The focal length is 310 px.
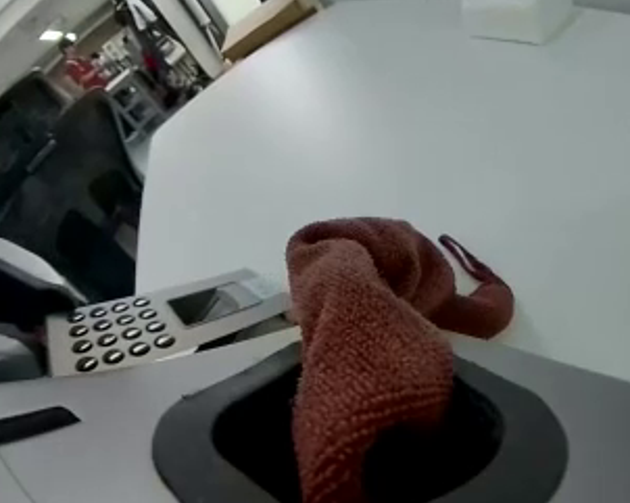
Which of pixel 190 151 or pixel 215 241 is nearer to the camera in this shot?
pixel 215 241

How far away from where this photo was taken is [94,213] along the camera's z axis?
88.5 cm

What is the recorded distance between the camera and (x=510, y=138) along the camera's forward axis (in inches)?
7.63

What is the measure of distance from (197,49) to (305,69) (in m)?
3.82

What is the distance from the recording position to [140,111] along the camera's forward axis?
3.55 meters

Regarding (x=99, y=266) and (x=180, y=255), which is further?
(x=99, y=266)

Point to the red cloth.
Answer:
(372, 266)

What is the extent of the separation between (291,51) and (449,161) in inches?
20.26

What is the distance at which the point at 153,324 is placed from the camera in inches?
6.16

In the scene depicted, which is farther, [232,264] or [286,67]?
[286,67]

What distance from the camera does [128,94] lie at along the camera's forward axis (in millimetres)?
3387

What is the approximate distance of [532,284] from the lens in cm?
14.6

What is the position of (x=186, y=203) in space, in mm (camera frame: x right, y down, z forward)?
(-162, -55, 390)

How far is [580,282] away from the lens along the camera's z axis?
0.13m

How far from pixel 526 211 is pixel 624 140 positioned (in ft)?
0.30

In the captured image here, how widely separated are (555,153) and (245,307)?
0.726 feet

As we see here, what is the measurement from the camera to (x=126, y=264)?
0.98m

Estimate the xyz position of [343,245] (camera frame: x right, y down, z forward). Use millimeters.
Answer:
(9, -2, 105)
